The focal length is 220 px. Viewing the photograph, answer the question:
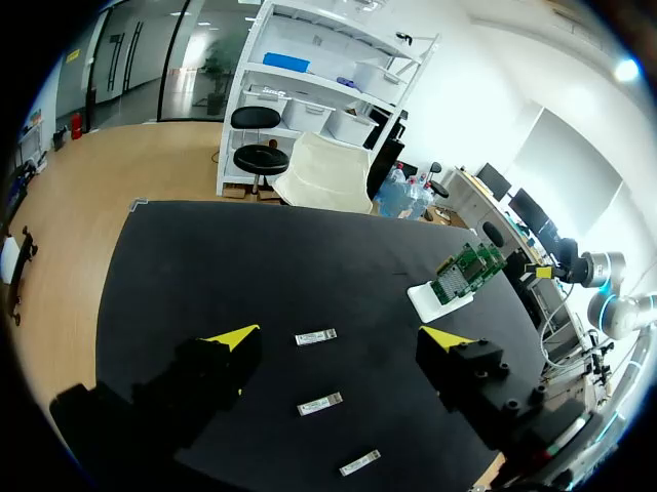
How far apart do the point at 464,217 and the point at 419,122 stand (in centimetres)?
190.7

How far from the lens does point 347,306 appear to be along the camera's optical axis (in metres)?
0.336

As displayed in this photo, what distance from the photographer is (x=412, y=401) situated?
10.06 inches

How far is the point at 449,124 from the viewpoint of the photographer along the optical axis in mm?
2062

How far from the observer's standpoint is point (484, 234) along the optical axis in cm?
282.3

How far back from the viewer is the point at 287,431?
0.579 ft

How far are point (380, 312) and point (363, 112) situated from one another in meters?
1.948

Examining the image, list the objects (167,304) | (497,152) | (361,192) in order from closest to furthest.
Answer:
(167,304) < (361,192) < (497,152)

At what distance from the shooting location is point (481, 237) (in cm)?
284.9

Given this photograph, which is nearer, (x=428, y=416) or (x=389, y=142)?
(x=428, y=416)

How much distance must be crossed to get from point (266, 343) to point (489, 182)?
3.651 m

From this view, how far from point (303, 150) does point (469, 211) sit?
9.989ft

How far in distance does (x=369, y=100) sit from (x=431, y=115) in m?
1.229

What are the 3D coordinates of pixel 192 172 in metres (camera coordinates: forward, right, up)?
(1.438, -1.235, 0.661)

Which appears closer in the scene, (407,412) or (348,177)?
(407,412)

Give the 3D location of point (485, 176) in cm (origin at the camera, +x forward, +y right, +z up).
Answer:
(273.2, 234.7, 118.5)

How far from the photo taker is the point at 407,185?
193.7 centimetres

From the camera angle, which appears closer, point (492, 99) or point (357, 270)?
point (357, 270)

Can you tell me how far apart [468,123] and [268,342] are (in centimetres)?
310.2

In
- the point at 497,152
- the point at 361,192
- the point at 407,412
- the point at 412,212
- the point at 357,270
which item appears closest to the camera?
the point at 407,412

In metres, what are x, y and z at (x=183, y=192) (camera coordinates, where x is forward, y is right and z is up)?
(1.272, -1.163, 0.440)

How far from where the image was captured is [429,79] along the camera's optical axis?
5.188 ft

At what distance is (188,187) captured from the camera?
1.323 metres
